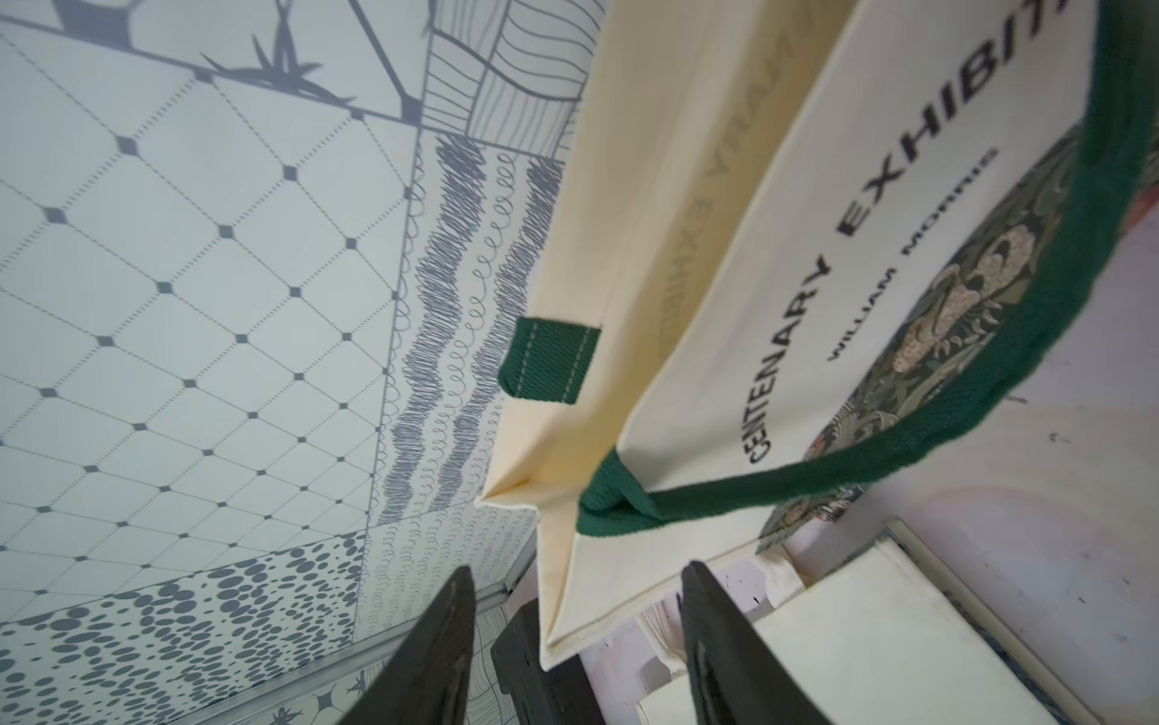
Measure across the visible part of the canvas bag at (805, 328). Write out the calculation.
Physical size ~ 16.8 cm
Endpoints: (546, 250), (1005, 389)
Size in pixels = sqrt((1005 - 546)**2 + (389 - 250)**2) = 480 px
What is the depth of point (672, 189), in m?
0.15
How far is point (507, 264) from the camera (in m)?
0.30
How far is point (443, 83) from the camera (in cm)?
20.4
